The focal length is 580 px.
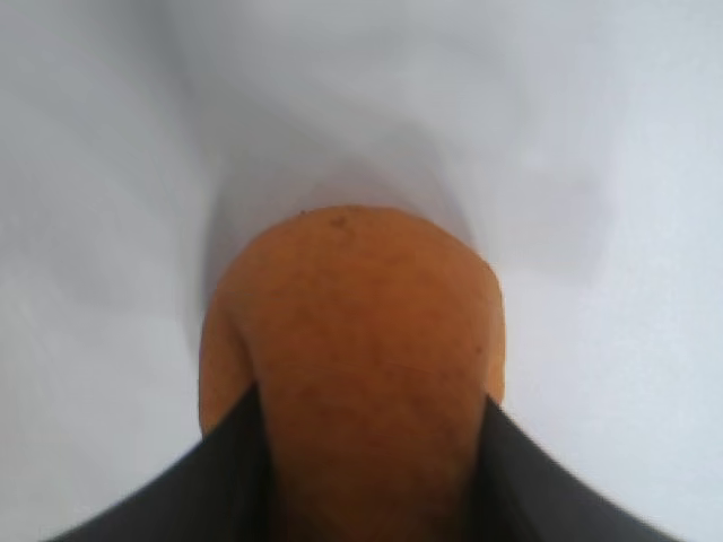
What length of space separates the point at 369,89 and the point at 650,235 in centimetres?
7.2

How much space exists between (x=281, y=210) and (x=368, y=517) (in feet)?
0.253

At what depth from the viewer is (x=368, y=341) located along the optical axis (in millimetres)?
93

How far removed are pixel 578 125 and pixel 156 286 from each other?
0.361 ft

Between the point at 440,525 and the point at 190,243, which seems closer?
the point at 440,525

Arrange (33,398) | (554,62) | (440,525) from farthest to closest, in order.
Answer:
(33,398), (554,62), (440,525)

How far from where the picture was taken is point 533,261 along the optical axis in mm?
140

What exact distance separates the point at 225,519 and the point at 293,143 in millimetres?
87

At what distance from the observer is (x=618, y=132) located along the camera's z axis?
0.126 meters

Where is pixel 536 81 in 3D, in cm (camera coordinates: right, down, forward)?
(3.6, -3.7, 12.4)

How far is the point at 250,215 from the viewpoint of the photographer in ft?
0.463

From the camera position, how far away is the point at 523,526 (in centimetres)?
6.7

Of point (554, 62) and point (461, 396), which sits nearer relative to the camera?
point (461, 396)

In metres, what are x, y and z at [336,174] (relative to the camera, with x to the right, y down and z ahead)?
(-0.007, -0.020, 0.135)

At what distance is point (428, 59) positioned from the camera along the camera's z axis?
0.407ft

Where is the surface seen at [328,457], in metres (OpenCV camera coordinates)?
(-0.006, 0.030, 0.086)

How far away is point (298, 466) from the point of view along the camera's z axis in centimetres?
8.8

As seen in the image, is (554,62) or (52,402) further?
(52,402)

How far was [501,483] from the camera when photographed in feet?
0.254

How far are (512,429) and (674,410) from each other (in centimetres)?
8.4

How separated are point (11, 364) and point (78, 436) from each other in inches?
1.14

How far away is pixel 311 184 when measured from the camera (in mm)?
137

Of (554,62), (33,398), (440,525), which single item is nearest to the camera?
(440,525)
